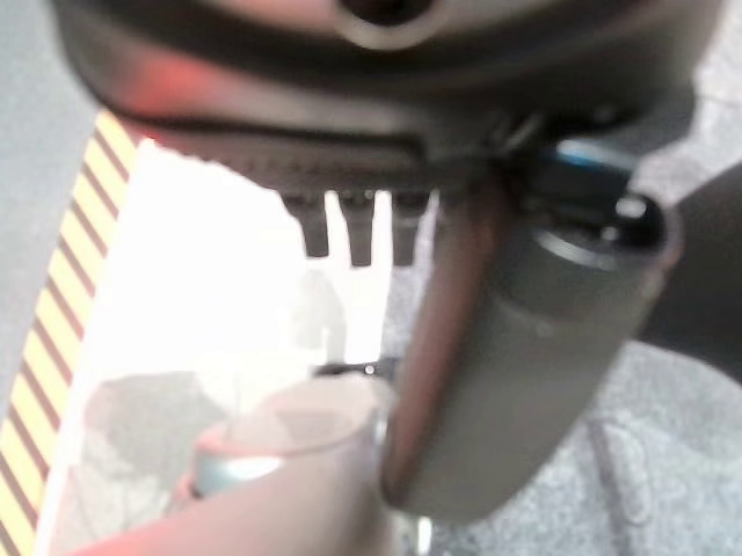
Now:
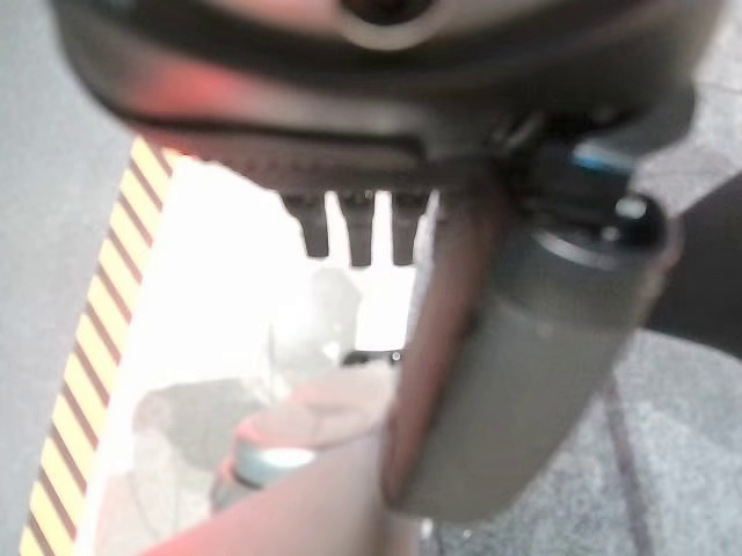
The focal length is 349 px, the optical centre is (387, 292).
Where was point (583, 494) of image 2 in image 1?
[565, 507]
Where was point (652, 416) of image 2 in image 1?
[631, 424]
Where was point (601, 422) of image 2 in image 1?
[580, 431]
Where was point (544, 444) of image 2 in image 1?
on the gripper
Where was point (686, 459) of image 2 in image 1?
[667, 467]
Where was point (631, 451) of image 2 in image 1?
[611, 461]
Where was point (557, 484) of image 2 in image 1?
[538, 499]
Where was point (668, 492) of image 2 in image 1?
[649, 502]
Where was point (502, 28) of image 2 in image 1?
on the gripper
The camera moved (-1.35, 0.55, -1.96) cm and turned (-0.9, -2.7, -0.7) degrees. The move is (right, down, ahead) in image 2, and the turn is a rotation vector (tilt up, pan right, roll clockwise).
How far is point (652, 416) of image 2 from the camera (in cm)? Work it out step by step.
In image 1: (631, 424)
Lens distortion: small
Corrected for the turn = (631, 424) rotated by (0.9, 2.7, 0.7) degrees = (653, 425)
Shift in y = 425 − 416 = 9 px, too small to triangulate
Depth by eye ≈ 47.6 cm
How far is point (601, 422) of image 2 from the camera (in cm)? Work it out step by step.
In image 1: (580, 431)
Lens distortion: small
Corrected for the turn = (580, 431) rotated by (0.9, 2.7, 0.7) degrees = (599, 431)
Shift in y = 431 − 422 = 9 px, too small to triangulate
Depth by eye ≈ 47.1 cm
